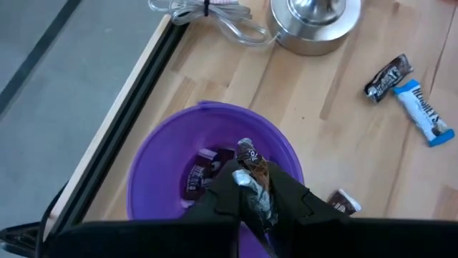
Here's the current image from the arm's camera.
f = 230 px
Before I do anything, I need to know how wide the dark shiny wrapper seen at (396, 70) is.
approximately 1.1 in

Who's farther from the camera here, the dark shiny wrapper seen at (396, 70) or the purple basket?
the dark shiny wrapper

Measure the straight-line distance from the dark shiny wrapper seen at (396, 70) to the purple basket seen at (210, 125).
approximately 10.6 in

